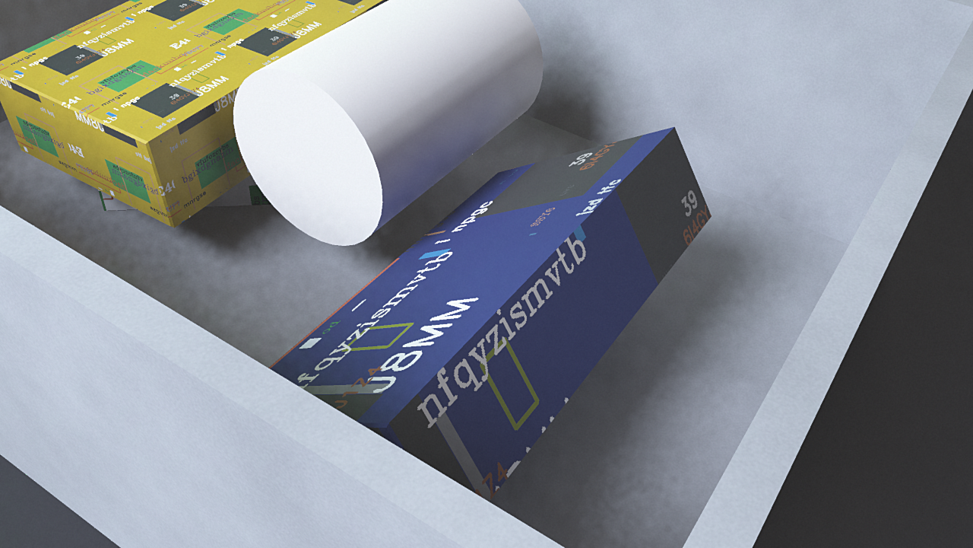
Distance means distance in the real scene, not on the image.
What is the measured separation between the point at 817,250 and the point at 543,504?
19.1 centimetres

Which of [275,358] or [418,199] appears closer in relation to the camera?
[275,358]

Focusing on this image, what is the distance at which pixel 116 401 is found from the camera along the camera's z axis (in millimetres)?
201

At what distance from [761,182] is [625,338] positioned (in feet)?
0.387

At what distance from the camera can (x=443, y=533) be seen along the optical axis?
147 millimetres

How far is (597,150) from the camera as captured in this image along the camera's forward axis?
33.4 centimetres

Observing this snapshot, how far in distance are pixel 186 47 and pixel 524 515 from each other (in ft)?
0.762

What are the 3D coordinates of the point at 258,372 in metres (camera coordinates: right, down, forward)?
(-0.044, 0.019, 0.171)

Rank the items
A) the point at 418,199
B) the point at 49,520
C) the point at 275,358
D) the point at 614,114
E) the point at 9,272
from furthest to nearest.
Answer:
the point at 614,114, the point at 418,199, the point at 275,358, the point at 49,520, the point at 9,272

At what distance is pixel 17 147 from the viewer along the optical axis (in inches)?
16.38

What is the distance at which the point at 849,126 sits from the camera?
1.221 ft

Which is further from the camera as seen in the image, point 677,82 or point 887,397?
point 677,82

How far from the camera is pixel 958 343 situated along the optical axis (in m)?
0.363

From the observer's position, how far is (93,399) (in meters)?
0.210

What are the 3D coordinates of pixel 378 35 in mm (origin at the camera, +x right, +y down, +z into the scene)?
(-39, -87, 319)

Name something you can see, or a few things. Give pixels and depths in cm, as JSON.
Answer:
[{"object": "mug", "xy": [384, 109], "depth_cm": 30.1}]

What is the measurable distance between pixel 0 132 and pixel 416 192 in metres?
0.233

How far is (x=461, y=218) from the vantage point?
33.6cm
